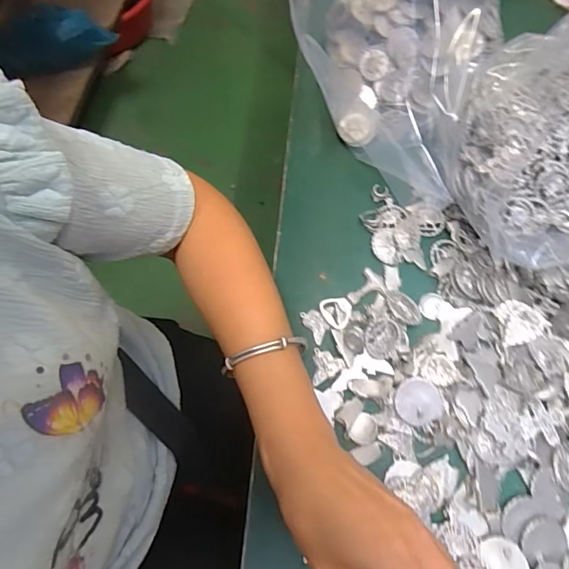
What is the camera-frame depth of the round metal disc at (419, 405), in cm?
37.2
